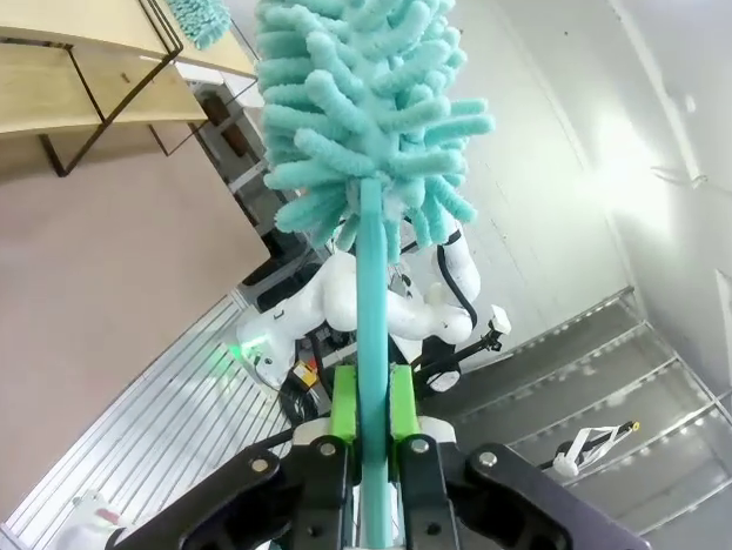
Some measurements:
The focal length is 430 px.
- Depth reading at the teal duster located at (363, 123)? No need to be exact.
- Depth: 12 cm.
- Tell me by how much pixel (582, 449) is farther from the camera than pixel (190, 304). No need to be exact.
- I'd say 33 cm.
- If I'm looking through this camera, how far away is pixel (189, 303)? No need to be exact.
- Roughly 88 cm from the viewpoint.
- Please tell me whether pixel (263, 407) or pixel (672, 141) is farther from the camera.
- pixel (672, 141)
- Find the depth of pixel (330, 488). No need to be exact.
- Estimated at 9 cm.
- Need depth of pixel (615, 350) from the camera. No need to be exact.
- That's 323 cm.
